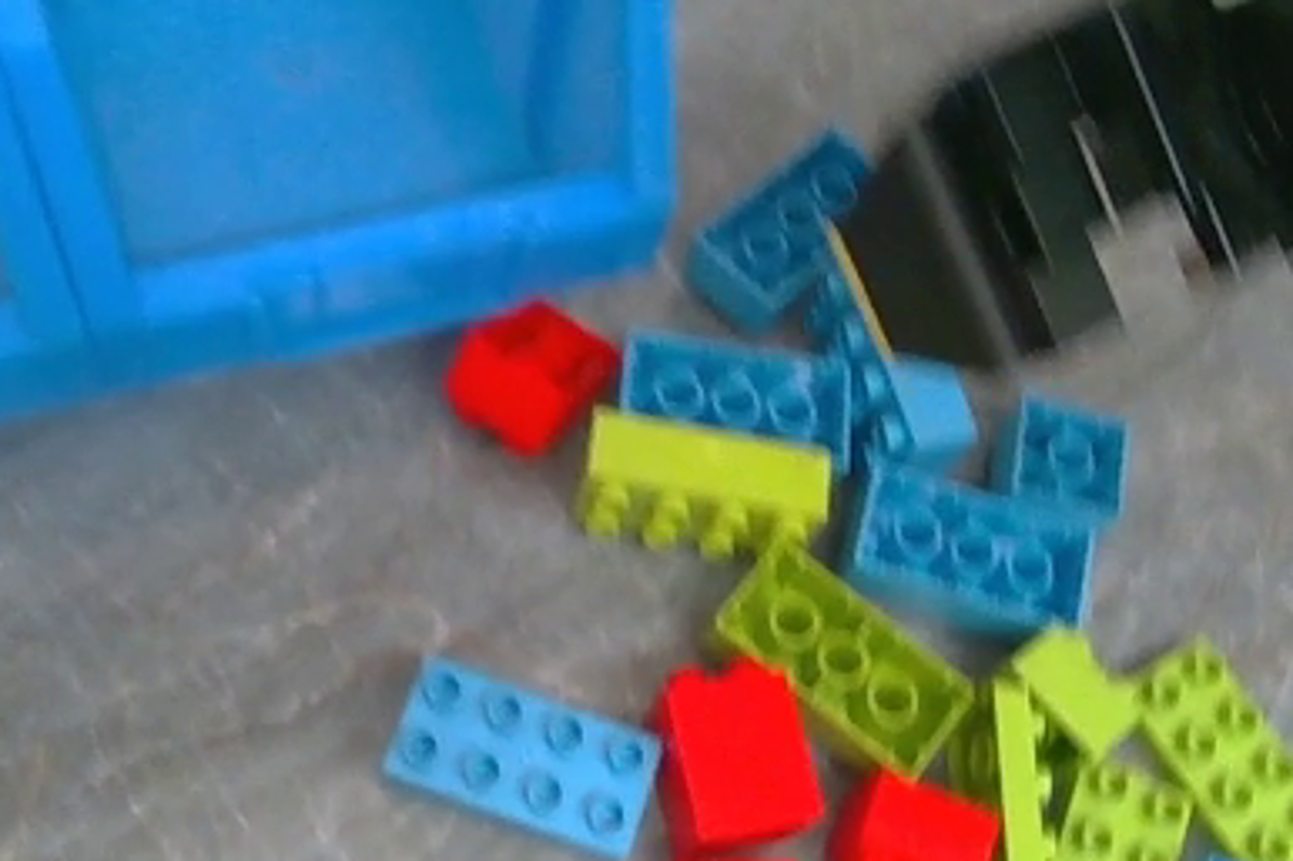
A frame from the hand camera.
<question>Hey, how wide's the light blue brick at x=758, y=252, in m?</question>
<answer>About 0.031 meters</answer>
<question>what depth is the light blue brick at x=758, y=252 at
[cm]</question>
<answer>About 39.0 centimeters</answer>
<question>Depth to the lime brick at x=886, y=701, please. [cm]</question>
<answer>About 34.6 centimeters</answer>
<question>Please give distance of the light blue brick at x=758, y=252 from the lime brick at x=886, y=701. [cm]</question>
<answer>About 13.9 centimeters</answer>
